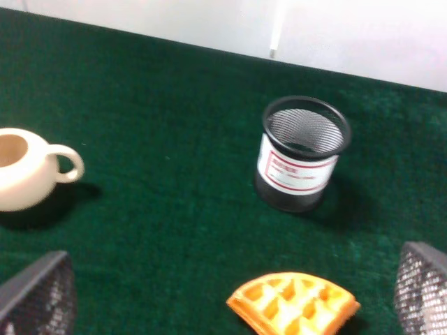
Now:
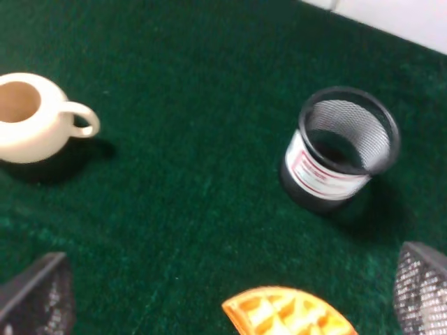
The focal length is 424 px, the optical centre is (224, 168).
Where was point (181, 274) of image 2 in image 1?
[182, 287]
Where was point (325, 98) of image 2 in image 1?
[280, 107]
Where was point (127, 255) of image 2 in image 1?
[126, 278]
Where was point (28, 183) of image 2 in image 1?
[20, 230]
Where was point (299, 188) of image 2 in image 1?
[276, 191]
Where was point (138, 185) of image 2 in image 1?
[127, 216]
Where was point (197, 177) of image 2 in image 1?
[181, 201]
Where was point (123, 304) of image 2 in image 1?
[129, 323]
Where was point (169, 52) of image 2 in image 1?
[137, 107]
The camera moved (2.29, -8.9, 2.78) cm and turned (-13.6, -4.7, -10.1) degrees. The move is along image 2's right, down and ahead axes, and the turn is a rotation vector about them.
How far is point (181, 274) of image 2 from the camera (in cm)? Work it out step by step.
Same point in image 1: (182, 287)
Lens distortion: small
Corrected for the turn = (182, 287) rotated by (13.6, 4.7, 10.1) degrees = (207, 178)
Shift in y = 178 - 274 = -96 px
Pixels from centre = 178 - 168 = 10 px
Depth = (focal length · move down - pixels from centre · move ahead) / shift = (424 · (-8.9) - 10 · 2.78) / (-96) = (-3773.6 - 27.8) / (-96) = -3801.4 / (-96) = 39.6 cm
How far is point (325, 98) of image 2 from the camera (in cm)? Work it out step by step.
Same point in image 1: (280, 107)
Lens distortion: small
Corrected for the turn = (280, 107) rotated by (13.6, 4.7, 10.1) degrees = (341, 12)
Shift in y = 12 - 98 = -86 px
Pixels from centre = 12 - 168 = -156 px
Depth = (focal length · move down - pixels from centre · move ahead) / shift = (424 · (-8.9) - (-156) · 2.78) / (-86) = (-3773.6 - (-433.68)) / (-86) = -3339.92 / (-86) = 38.8 cm
